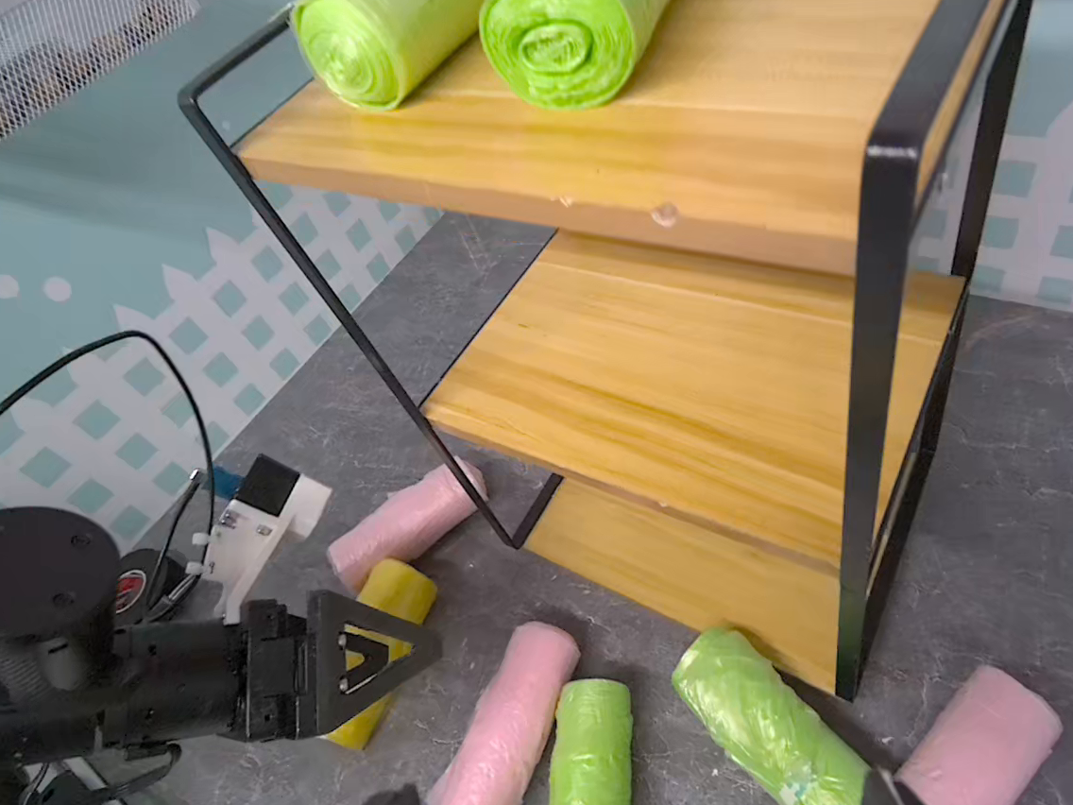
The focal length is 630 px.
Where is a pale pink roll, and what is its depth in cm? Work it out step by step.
Location: (478, 795)
Opposite edges: (472, 719), (540, 754)
Apparent span = √((540 − 472)² + (754 − 719)²) = 76 px
Physical span ≈ 5.1 cm
Depth = focal length × physical span ÷ apparent span = 630 × 5.1 ÷ 76 = 42.3 cm
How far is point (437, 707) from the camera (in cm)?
49.6
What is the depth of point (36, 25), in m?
0.43
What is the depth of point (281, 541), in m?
0.37
